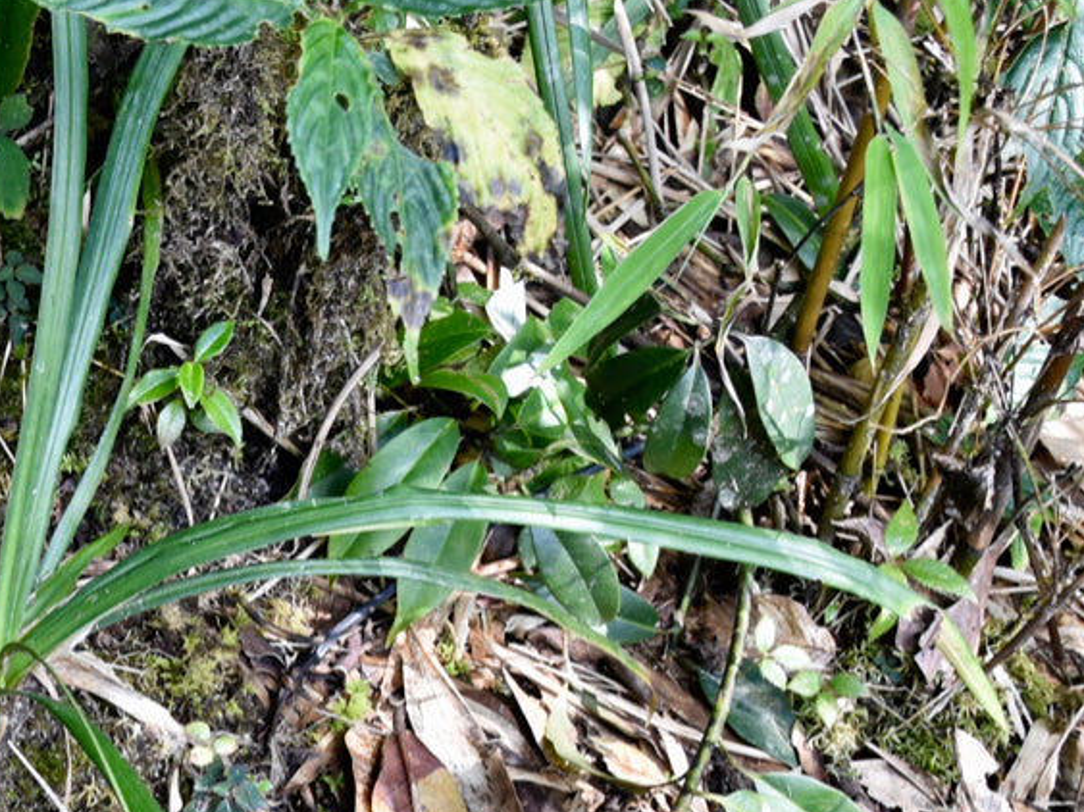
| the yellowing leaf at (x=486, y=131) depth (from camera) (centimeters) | 53.2 |
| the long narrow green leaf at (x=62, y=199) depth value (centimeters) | 55.2 |
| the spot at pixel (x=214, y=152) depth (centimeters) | 61.2 |
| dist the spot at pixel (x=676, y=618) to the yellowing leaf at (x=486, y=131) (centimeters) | 23.1 |
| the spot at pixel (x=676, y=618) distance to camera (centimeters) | 66.5 |
